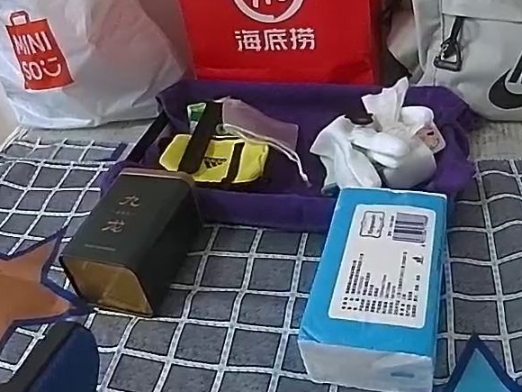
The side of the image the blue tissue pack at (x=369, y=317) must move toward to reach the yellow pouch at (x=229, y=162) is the left.
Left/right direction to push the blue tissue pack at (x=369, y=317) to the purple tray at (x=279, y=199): left.
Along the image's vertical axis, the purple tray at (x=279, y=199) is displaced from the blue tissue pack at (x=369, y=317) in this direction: up.
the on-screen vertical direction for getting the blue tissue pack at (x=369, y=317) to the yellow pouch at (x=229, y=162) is up
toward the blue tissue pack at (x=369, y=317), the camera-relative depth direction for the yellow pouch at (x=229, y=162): closer
